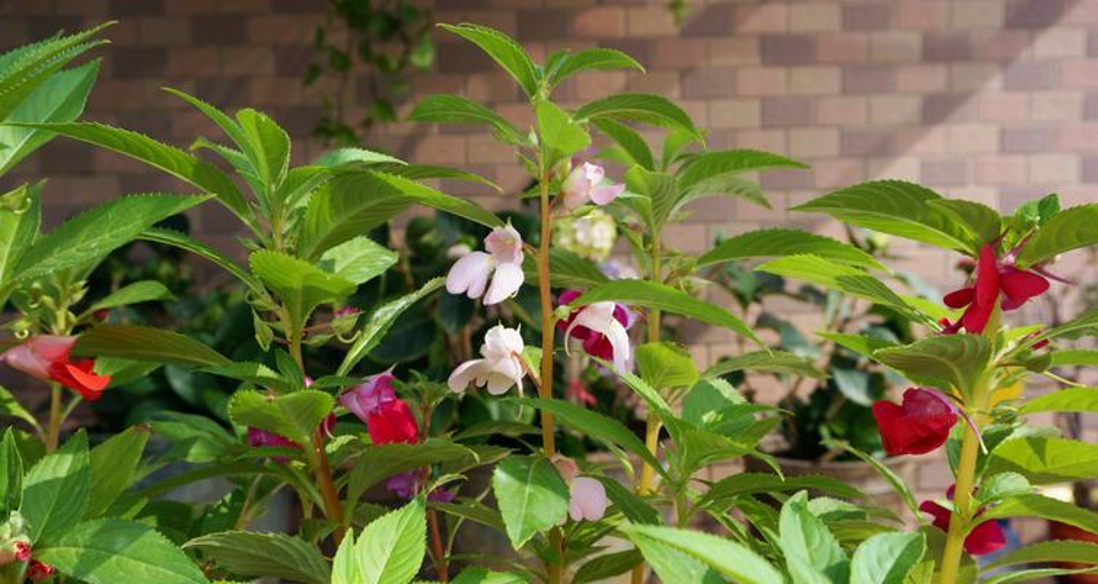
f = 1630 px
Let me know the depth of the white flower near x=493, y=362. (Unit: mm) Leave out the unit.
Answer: 771
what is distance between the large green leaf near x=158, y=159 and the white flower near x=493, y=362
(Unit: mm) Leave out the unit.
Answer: 180
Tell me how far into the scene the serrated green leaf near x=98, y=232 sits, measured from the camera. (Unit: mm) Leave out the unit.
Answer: 738
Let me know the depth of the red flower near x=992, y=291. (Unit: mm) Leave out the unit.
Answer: 741
